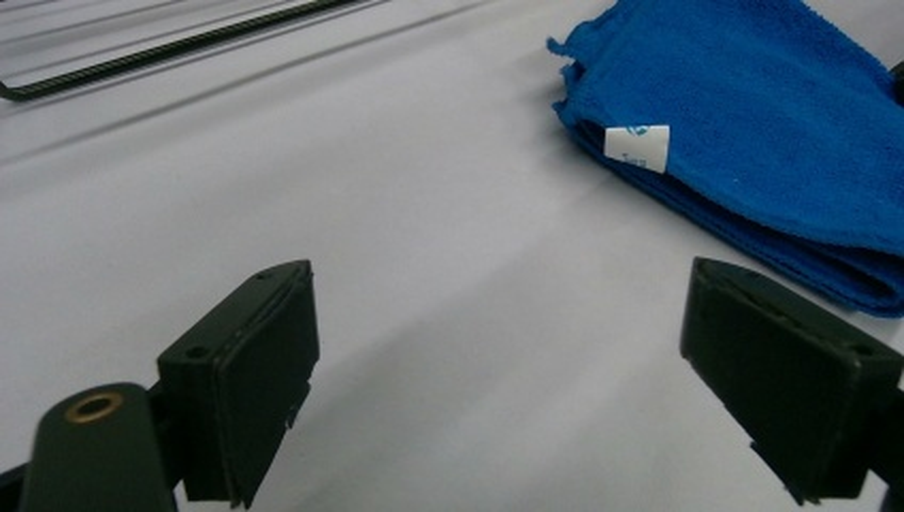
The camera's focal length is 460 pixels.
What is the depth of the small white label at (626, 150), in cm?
15.6
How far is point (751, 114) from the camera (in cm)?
19.6
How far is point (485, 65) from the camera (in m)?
0.205
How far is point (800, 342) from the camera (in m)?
0.068
